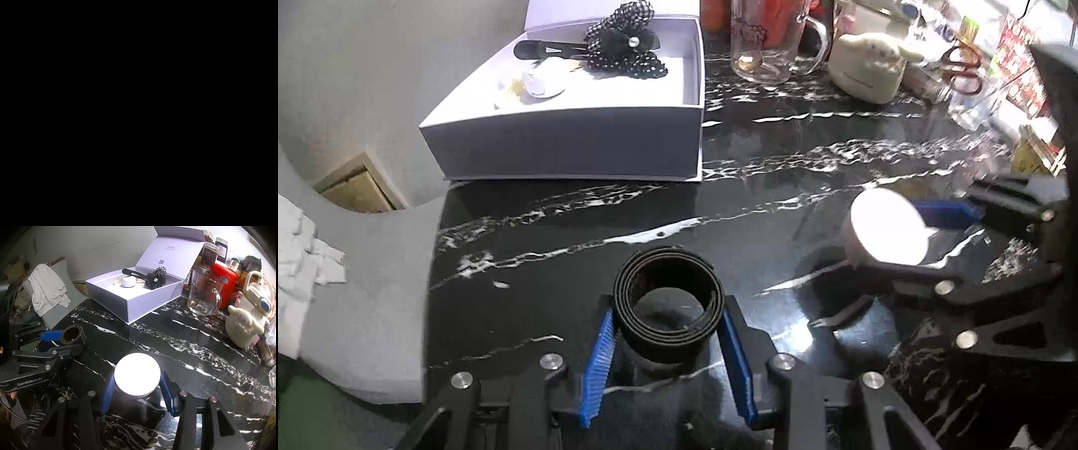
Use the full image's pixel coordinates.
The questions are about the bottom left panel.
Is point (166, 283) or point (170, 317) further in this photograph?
point (166, 283)

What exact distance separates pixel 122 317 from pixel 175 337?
118 millimetres

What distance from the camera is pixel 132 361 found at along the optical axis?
0.120 m

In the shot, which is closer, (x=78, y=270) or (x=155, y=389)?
(x=155, y=389)

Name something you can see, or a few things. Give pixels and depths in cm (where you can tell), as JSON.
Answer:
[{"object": "open white box", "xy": [151, 301], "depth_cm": 22.5}, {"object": "glass mug", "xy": [203, 298]}, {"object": "small white case", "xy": [128, 282], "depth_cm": 31.1}, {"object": "white cloth", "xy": [47, 289]}, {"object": "long black hair clip", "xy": [133, 273], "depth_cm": 31.9}, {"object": "cream kettle", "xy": [250, 316]}]

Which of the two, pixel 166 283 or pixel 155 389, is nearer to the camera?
pixel 155 389

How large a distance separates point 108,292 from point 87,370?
0.161 meters

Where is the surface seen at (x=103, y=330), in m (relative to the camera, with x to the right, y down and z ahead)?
(-0.071, -0.032, 0.213)

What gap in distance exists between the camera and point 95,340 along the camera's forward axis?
0.196m

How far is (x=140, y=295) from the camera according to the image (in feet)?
0.611

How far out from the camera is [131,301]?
0.183 metres

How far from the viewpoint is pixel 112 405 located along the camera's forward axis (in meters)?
0.128

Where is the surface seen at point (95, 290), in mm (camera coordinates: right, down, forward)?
(-115, -151, 250)

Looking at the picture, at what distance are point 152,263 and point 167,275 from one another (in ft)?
0.294

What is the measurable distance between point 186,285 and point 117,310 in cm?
31.8

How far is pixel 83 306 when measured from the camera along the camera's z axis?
27.8 cm

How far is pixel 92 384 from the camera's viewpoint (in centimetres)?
14.5

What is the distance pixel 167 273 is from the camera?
0.289 m
